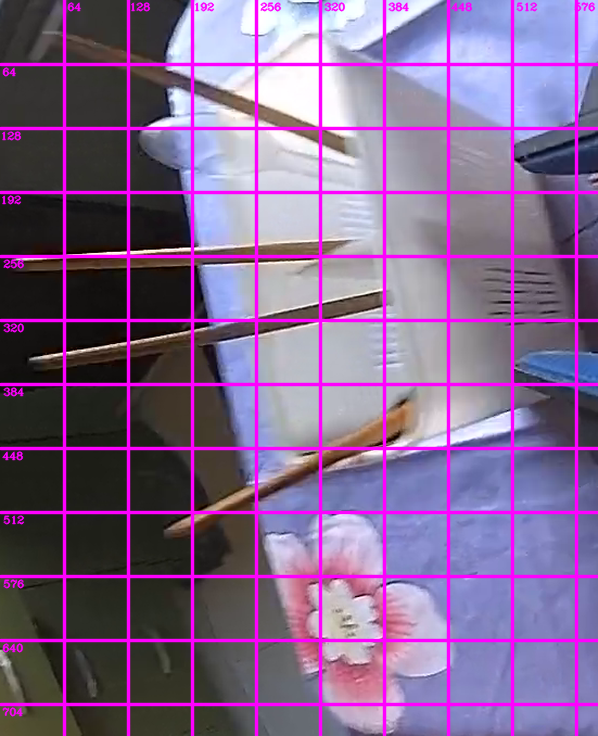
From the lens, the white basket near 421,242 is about 210 mm away.
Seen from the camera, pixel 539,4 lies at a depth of 301 mm.
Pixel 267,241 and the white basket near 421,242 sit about 63 mm from each other.
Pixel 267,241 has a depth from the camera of 246 mm.
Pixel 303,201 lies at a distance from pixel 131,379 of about 1556 mm.
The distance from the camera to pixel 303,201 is 258 mm.
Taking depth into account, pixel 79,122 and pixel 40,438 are 1093 mm apart.
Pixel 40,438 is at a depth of 1777 mm.
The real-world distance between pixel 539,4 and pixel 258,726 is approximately 1840 mm.
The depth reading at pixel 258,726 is 1675 mm.
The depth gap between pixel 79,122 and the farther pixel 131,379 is 817 mm.
